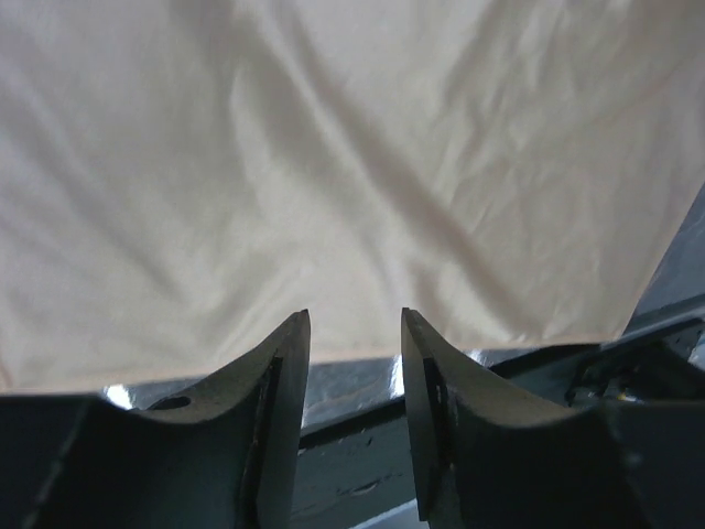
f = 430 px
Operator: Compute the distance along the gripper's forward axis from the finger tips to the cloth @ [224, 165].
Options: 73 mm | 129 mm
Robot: 73 mm
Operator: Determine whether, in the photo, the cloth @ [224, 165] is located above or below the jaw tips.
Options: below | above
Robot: above
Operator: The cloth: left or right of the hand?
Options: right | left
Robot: left
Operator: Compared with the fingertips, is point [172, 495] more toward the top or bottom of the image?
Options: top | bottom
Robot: bottom
